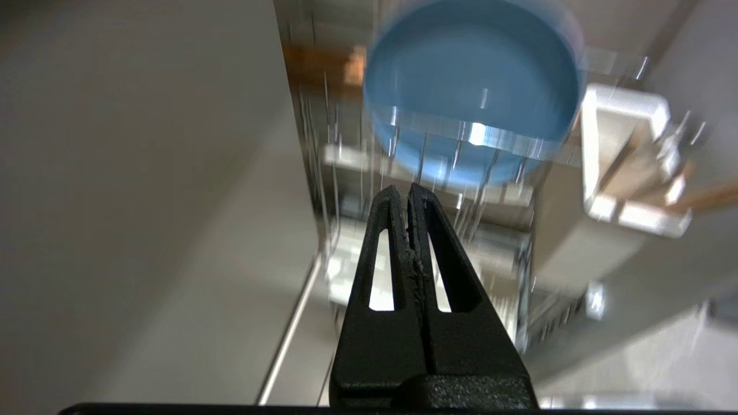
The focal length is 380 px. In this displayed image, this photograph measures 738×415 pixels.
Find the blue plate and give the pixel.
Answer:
[473,86]

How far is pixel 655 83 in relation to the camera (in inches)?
19.02
